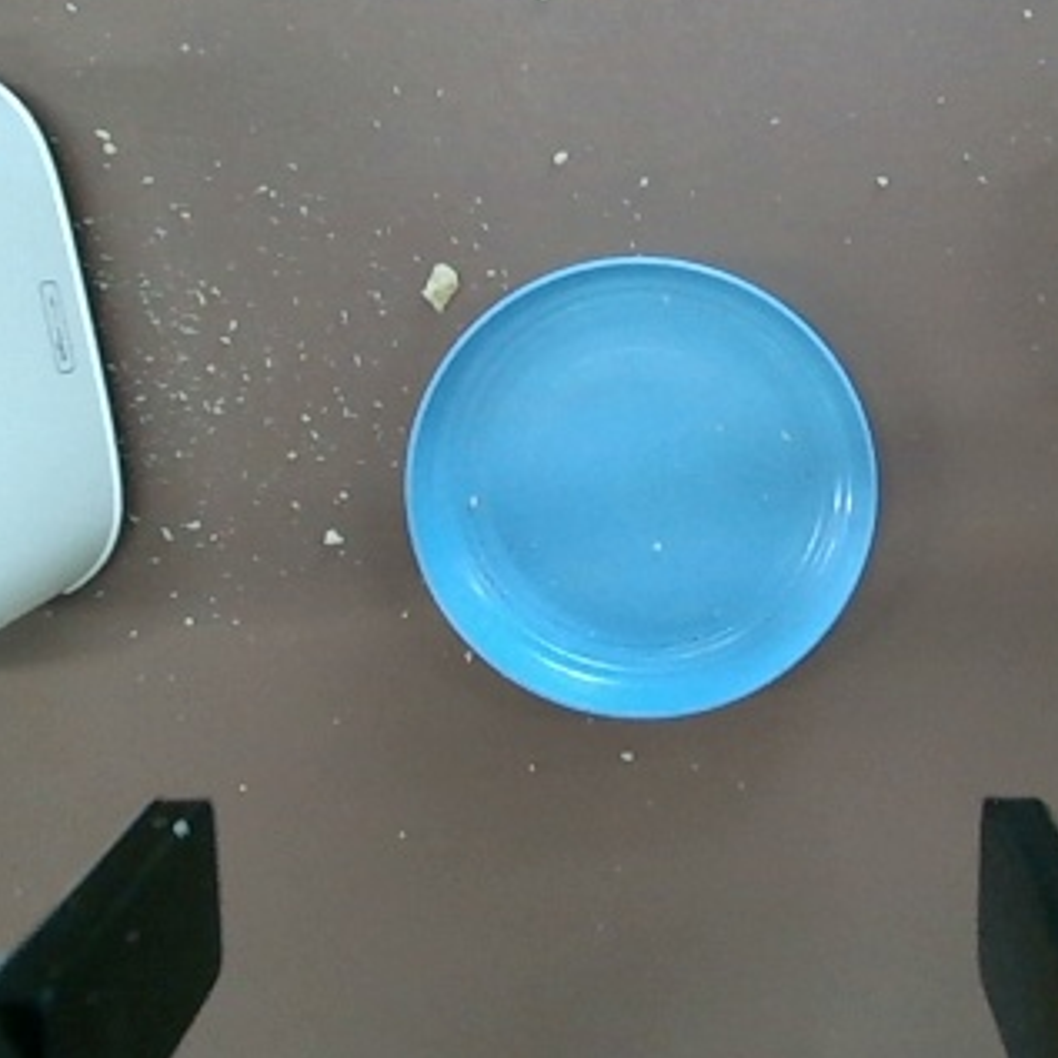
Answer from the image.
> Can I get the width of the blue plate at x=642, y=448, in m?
About 0.198 metres.
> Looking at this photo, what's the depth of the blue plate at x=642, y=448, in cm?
About 56.0 centimetres.
